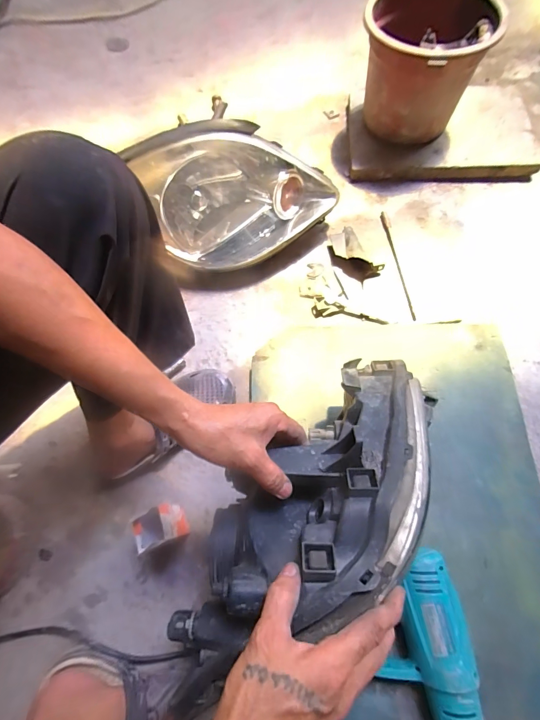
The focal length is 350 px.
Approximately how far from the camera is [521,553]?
1.659 feet

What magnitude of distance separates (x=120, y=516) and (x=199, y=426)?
38.8 cm

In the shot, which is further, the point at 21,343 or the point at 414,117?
the point at 414,117

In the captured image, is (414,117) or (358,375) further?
(414,117)

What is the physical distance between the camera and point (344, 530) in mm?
325

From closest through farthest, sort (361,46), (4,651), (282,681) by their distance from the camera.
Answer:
(282,681)
(4,651)
(361,46)

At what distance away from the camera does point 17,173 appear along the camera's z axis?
282 millimetres

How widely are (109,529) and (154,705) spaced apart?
236 millimetres

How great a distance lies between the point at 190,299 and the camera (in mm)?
731

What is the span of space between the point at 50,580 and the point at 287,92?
1287 mm

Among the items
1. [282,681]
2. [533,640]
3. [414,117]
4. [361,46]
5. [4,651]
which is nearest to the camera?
[282,681]

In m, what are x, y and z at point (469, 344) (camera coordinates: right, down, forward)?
(0.361, -0.030, 0.631)

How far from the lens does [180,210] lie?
720mm

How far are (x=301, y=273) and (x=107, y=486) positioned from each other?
21.41 inches

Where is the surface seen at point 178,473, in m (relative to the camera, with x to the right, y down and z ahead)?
(-0.158, 0.195, 0.618)

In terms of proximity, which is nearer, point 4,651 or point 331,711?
point 331,711

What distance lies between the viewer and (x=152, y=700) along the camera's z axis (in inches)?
17.60

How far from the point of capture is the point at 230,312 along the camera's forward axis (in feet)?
2.37

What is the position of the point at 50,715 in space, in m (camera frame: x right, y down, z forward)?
(-0.248, 0.402, 0.418)

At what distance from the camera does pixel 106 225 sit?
29.7 centimetres

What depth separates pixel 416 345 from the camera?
63.0 centimetres

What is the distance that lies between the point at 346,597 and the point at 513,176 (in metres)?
0.98

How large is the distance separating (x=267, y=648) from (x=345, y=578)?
3.10 inches
